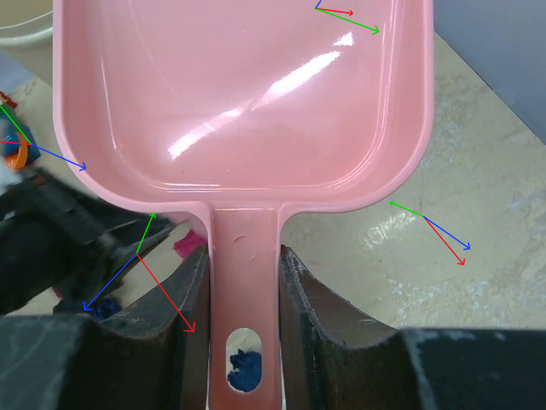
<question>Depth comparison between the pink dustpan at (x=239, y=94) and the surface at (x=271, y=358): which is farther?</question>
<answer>the pink dustpan at (x=239, y=94)</answer>
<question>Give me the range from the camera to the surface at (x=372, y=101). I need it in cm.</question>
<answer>~15.5 centimeters</answer>
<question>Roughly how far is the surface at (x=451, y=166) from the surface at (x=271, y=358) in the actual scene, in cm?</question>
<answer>~38.2 centimeters</answer>
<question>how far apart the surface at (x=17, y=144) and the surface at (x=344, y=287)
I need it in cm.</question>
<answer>~50.1 centimeters</answer>
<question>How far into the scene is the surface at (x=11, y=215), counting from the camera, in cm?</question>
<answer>~24.4 centimeters</answer>
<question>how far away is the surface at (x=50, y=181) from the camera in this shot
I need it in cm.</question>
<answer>~27.1 centimeters</answer>
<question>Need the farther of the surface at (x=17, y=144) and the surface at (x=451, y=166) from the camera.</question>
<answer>the surface at (x=17, y=144)</answer>
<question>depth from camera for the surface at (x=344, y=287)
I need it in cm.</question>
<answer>~41.9 centimeters</answer>
